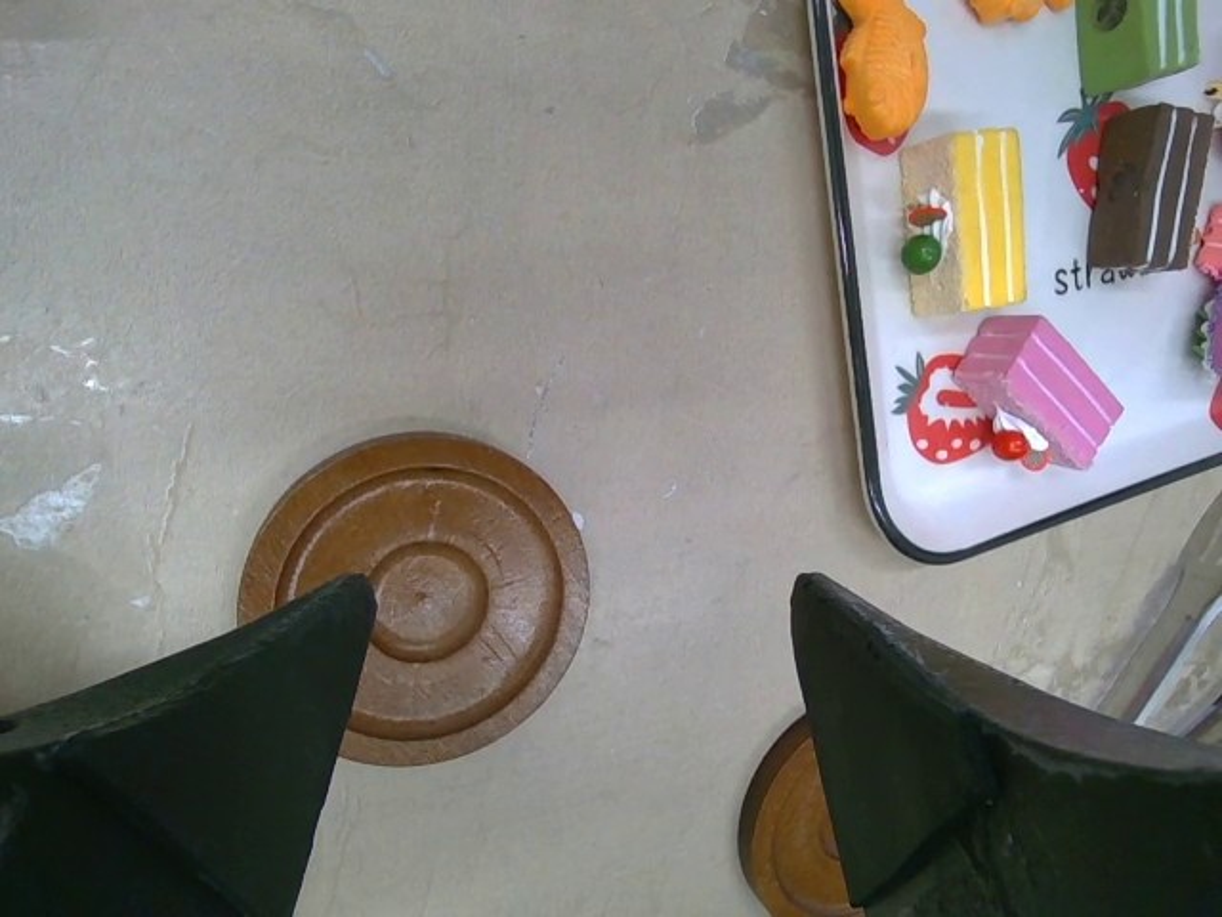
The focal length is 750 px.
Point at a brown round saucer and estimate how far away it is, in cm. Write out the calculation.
Pixel: (468, 549)
Opposite edges: (325, 462), (523, 719)
Span in pixels = √((523 − 325)² + (719 − 462)²) = 324 px
True span ≈ 11.0 cm
Depth = focal length × true span / span in pixels = 750 × 11.0 / 324 = 25.5 cm
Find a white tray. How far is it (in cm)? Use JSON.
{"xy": [995, 75], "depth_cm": 29.7}
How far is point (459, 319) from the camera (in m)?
0.235
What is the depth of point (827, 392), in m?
0.291
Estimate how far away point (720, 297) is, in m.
0.269
